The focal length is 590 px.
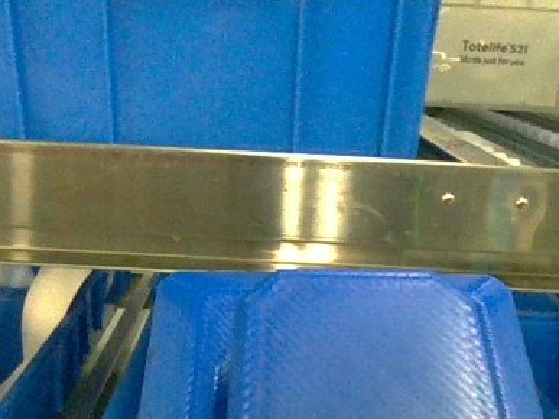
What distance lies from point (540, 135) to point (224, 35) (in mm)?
613

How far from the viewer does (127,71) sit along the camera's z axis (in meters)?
0.43

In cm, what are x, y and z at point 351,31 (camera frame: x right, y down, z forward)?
(5.0, -12.3, 42.3)

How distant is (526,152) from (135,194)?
65.5 centimetres

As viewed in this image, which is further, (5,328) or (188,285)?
(5,328)

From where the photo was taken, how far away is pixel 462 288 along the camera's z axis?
70 millimetres

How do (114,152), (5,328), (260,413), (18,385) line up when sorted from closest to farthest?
(260,413) < (114,152) < (18,385) < (5,328)

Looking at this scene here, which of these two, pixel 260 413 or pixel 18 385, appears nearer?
pixel 260 413

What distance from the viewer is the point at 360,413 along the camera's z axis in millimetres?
60

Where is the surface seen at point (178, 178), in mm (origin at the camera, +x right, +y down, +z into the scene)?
(-70, -21, 412)

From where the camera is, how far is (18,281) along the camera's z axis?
110.4 centimetres

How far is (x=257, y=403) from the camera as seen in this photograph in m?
0.06

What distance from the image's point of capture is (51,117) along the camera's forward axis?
43.6 cm

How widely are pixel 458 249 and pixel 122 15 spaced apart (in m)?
0.30

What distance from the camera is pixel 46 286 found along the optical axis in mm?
1039

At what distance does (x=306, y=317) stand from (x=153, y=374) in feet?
0.06

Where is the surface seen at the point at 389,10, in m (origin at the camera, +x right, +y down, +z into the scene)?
(0.075, -0.136, 0.420)

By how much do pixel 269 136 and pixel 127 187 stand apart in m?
0.11

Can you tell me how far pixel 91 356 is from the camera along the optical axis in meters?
1.16

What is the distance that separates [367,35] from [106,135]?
20.1 cm

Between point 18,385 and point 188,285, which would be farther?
point 18,385

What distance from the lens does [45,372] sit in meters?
0.90

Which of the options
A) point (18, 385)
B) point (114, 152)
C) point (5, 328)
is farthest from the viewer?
point (5, 328)
